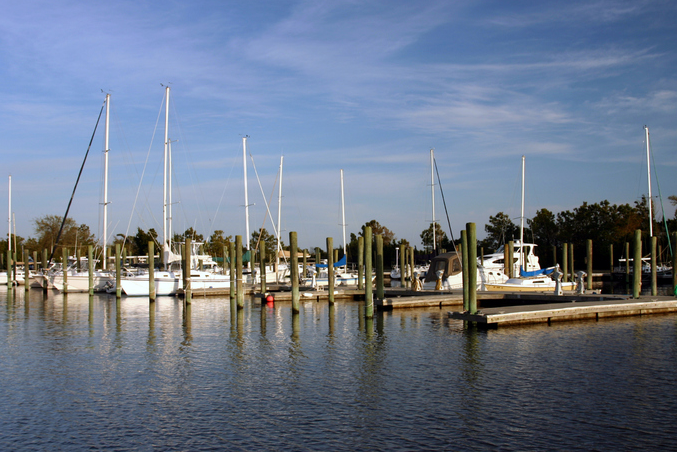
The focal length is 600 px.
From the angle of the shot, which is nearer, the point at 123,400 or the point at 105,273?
the point at 123,400

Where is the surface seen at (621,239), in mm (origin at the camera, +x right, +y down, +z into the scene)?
(36451, 1754, 77769)

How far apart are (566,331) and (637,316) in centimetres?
691

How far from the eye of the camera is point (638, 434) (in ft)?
37.5

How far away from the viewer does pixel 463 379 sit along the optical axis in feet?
52.3

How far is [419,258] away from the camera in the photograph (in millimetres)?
72622

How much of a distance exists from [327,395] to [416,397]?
214cm

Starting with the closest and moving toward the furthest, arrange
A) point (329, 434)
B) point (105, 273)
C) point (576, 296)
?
point (329, 434)
point (576, 296)
point (105, 273)

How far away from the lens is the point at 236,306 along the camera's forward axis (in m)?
34.1

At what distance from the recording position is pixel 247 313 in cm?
3280

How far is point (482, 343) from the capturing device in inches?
851

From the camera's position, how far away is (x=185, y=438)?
1165 centimetres

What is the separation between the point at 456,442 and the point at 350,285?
41647mm

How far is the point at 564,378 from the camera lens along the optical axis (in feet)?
52.0

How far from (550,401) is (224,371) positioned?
8919 mm

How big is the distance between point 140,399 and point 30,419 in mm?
2403

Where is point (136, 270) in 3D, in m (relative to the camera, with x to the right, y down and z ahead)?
(-17.48, 3.86, 52.12)

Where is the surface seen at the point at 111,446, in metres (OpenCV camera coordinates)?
(-4.24, 4.12, 11.22)

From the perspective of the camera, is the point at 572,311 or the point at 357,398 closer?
the point at 357,398

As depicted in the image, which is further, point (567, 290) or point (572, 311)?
point (567, 290)

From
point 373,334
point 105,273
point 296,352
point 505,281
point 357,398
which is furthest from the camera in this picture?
point 105,273

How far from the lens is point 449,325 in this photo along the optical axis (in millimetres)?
26667

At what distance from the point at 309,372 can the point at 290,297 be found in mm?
22571
